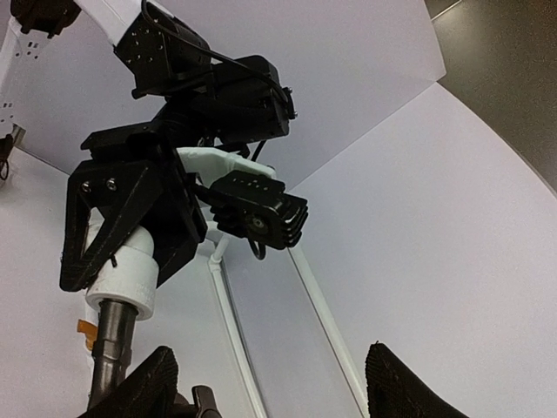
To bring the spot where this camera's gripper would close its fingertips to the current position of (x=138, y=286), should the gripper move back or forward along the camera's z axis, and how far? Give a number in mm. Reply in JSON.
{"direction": "forward", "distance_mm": 42}

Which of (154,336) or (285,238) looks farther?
(154,336)

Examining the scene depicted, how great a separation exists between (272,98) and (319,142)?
2.244 feet

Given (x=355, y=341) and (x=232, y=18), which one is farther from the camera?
(x=355, y=341)

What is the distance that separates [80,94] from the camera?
535 mm

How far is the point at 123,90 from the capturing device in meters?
0.57

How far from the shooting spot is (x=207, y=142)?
0.812 ft

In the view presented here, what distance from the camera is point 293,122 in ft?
2.59

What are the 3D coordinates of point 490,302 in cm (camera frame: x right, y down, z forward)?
(48.5, 20.6, 52.2)

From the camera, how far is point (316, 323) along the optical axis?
755 mm

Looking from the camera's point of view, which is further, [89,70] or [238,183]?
[89,70]

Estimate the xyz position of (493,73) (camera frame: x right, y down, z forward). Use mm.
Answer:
(700, -429, 698)

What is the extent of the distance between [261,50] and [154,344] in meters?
0.69

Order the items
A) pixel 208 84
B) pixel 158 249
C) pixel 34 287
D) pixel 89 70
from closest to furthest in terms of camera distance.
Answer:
1. pixel 158 249
2. pixel 208 84
3. pixel 34 287
4. pixel 89 70

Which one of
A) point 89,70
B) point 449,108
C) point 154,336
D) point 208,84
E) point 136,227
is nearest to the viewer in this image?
point 136,227

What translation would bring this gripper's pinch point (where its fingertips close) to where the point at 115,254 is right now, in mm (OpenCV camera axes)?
(-82, -28, 43)

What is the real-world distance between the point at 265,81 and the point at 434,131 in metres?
0.73

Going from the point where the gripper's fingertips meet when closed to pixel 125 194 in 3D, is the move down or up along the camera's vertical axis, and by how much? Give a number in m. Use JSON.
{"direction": "up", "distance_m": 0.059}

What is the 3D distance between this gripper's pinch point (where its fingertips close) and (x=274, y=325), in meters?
0.78

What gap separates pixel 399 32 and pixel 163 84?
2.325 ft

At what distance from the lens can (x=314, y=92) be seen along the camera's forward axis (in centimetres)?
73.6

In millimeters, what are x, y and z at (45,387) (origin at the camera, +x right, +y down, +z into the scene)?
(-362, 284, 325)

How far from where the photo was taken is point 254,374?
0.77 metres

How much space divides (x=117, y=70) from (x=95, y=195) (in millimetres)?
524

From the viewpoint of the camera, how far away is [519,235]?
53.0 centimetres

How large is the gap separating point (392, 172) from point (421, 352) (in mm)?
485

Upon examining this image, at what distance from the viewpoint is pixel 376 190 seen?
807 millimetres
